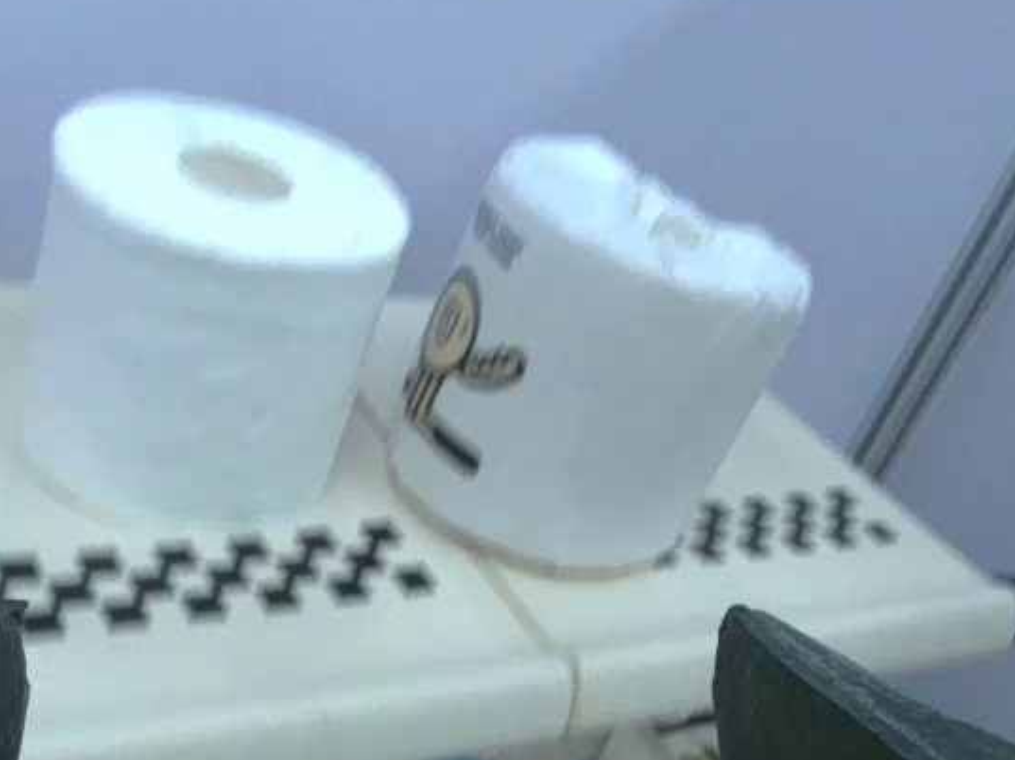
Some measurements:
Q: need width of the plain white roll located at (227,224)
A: 10.0 centimetres
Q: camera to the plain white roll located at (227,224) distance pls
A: 33.8 centimetres
